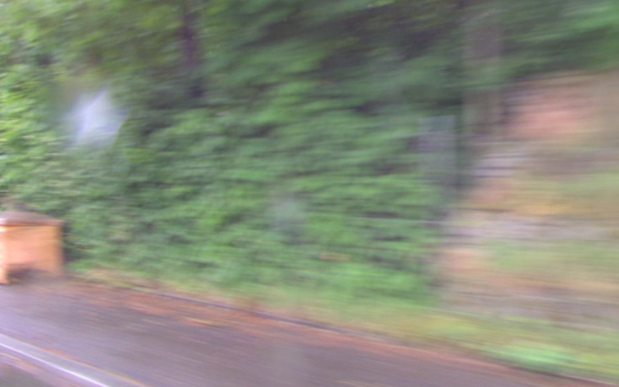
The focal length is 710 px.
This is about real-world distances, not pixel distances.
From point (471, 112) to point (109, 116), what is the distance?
5105 mm

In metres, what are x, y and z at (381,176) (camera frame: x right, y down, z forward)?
(0.63, -0.15, 6.13)

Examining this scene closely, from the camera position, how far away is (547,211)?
511 centimetres

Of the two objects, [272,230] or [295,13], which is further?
[272,230]

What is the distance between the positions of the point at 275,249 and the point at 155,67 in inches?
139

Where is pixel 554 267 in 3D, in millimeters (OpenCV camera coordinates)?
(1686, 489, 4800)

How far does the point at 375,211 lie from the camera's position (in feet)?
20.9

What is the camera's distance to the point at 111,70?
945cm

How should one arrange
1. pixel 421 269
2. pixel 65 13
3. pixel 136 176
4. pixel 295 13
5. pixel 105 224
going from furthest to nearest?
pixel 65 13 → pixel 105 224 → pixel 136 176 → pixel 421 269 → pixel 295 13

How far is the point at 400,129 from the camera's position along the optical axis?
5998mm

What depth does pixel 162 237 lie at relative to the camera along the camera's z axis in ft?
27.8

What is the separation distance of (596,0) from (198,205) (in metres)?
4.63

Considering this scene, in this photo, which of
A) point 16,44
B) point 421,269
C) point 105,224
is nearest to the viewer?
point 421,269

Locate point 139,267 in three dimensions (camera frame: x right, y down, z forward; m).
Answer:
(-2.09, 0.89, 9.01)

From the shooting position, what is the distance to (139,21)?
30.5ft

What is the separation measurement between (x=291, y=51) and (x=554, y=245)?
3.03 metres

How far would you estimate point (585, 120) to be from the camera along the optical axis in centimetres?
521

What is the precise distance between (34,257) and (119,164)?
64.3 inches

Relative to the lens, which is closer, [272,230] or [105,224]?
[272,230]

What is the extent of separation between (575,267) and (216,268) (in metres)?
4.19

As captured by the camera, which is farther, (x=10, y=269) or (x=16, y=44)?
(x=16, y=44)

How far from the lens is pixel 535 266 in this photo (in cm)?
495

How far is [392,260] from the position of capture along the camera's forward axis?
20.4 feet
